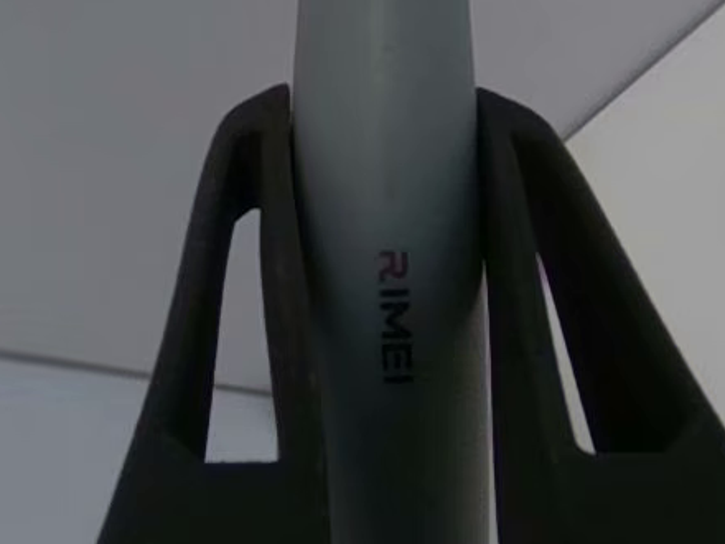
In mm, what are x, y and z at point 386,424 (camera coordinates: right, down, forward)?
(2, 15, 111)

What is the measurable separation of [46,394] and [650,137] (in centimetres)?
32.0

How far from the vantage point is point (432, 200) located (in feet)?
0.361

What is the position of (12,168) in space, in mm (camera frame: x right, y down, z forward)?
(-144, -42, 428)

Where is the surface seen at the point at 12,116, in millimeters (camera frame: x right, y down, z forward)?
(-137, -61, 406)

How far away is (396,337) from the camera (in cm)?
11.0

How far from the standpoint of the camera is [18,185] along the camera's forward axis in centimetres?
43.7

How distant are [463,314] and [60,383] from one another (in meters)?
0.450

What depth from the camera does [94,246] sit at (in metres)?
0.483

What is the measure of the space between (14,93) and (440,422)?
1.081 feet

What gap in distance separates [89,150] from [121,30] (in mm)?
63

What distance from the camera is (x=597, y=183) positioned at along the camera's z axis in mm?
536

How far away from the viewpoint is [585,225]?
0.336ft

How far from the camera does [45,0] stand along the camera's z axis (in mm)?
369

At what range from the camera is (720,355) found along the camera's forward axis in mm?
476

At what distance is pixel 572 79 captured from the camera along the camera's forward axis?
1.678ft
